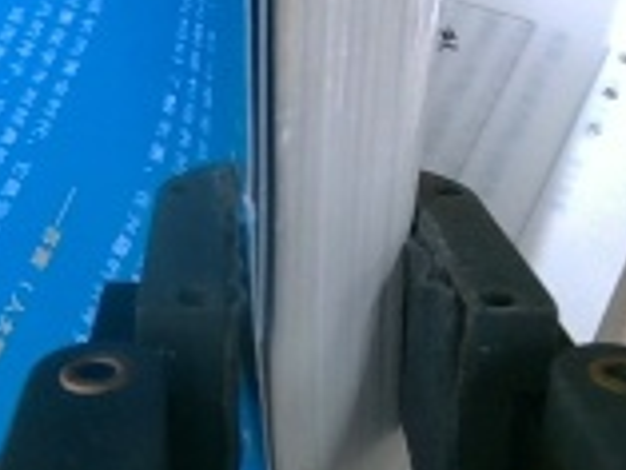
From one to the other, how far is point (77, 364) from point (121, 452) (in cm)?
1.3

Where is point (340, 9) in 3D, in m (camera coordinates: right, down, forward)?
(0.002, -0.022, 0.083)

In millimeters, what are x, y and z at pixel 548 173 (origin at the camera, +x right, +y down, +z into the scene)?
(50, -14, 192)

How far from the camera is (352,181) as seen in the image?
0.089 m

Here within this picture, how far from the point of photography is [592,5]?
200 millimetres

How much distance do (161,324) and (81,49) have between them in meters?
0.140

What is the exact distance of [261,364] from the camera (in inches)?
3.57

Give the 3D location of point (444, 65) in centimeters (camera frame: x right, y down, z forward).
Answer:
(2.9, -3.9, 19.9)

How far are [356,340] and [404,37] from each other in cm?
3.2

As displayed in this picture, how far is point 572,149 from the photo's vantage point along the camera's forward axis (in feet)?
0.633

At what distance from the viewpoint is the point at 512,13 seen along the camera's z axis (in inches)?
7.93

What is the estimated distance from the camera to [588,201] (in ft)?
0.623

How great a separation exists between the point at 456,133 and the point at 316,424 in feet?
0.373

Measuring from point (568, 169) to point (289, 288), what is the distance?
11.9 centimetres

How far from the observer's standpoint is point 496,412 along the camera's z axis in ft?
0.264

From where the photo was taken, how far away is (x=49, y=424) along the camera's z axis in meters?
0.065

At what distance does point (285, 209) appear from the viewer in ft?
0.286
